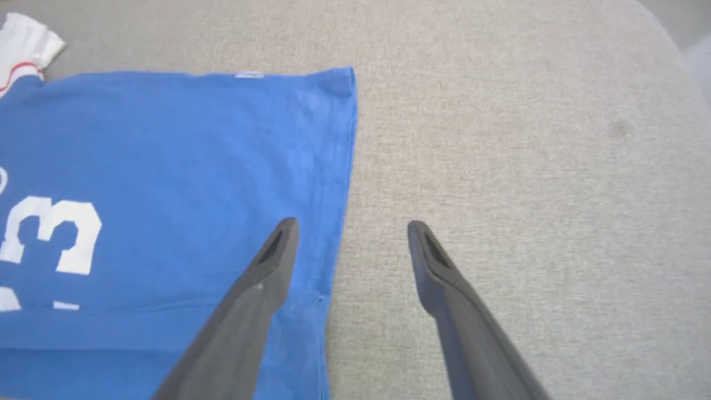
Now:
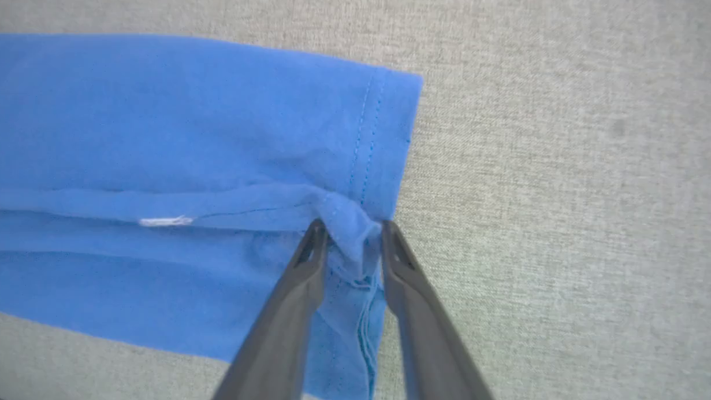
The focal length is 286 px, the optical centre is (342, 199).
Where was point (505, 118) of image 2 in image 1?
[400, 239]
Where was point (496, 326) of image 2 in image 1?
[409, 382]
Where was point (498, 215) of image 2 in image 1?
[402, 303]
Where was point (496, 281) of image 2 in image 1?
[405, 348]
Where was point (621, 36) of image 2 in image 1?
[468, 182]
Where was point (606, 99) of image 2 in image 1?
[461, 223]
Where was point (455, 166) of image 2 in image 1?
[373, 272]
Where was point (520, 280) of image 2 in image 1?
[420, 346]
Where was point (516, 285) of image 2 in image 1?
[418, 350]
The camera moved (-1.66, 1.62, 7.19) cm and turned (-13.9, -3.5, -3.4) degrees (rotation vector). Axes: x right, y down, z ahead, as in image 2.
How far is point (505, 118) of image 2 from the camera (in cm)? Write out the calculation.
In image 1: (400, 239)
Lens distortion: small
Without the rotation = (400, 239) rotated by (13.9, 3.5, 3.4) degrees = (418, 173)
Disparity in x = 418 - 505 = -87 px
Pixels from centre = 418 - 342 = 76 px
Depth = (focal length · move right - pixels from centre · move ahead) / disparity = (286 · (-1.66) - 76 · 7.19) / (-87) = (-474.76 - 546.44) / (-87) = -1021.2 / (-87) = 11.7 cm
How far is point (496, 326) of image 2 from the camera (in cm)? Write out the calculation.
In image 1: (409, 382)
Lens distortion: small
Without the rotation = (409, 382) rotated by (13.9, 3.5, 3.4) degrees = (411, 301)
Disparity in x = 411 - 496 = -85 px
Pixels from centre = 411 - 342 = 69 px
Depth = (focal length · move right - pixels from centre · move ahead) / disparity = (286 · (-1.66) - 69 · 7.19) / (-85) = (-474.76 - 496.11) / (-85) = -970.87 / (-85) = 11.4 cm
